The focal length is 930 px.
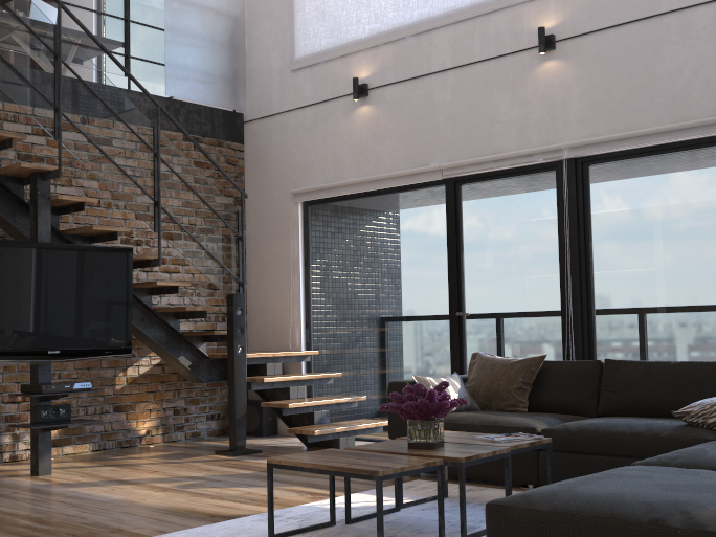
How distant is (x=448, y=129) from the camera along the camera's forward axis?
23.2 feet

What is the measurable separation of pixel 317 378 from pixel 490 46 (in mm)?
2905

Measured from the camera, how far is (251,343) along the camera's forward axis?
27.7 feet

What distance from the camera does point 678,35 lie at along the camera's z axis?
5919mm

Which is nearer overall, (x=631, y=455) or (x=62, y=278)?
(x=631, y=455)

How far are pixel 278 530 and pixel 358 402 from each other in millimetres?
3509

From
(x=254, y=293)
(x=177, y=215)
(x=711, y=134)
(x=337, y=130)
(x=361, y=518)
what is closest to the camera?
(x=361, y=518)

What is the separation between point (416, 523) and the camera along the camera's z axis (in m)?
4.26

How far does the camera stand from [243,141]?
339 inches

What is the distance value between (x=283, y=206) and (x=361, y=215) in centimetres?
88

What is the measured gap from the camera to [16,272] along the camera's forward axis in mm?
5803

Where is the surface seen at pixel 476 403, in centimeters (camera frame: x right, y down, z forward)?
(76, 86, 595)

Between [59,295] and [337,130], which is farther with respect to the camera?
[337,130]

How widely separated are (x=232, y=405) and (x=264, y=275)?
1.74 meters

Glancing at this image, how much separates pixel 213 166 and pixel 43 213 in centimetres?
238

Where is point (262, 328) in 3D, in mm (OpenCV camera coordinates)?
(-867, 540, 8368)

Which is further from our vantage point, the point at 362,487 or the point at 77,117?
the point at 77,117

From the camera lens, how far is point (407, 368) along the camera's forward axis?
734cm

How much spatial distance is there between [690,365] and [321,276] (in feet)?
11.4

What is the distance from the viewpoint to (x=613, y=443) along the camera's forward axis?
4794mm

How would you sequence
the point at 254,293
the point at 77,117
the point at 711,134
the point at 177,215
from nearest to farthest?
1. the point at 711,134
2. the point at 77,117
3. the point at 177,215
4. the point at 254,293

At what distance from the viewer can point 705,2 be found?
19.0 feet

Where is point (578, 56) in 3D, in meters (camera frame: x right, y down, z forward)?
(1.50, -1.45, 6.38)
